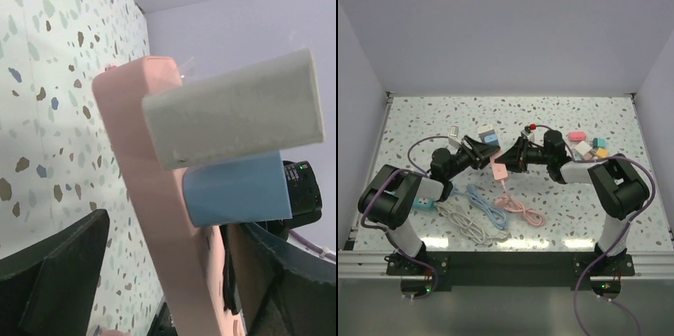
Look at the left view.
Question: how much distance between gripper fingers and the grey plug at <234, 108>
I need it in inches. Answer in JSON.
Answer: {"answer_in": 3.1}

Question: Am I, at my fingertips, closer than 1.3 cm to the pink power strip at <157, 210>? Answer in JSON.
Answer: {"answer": false}

